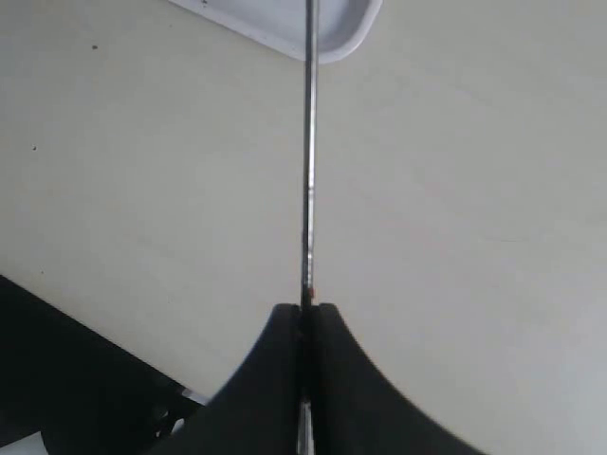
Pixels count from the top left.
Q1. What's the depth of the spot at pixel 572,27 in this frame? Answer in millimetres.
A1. 274

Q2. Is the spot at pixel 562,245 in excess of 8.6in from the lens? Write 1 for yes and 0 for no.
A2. 1

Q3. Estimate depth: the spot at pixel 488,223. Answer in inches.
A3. 11.4

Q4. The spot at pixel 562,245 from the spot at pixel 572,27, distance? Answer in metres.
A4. 0.129

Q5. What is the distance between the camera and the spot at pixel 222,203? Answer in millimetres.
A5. 302

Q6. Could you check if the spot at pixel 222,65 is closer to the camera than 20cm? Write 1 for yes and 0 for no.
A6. 0

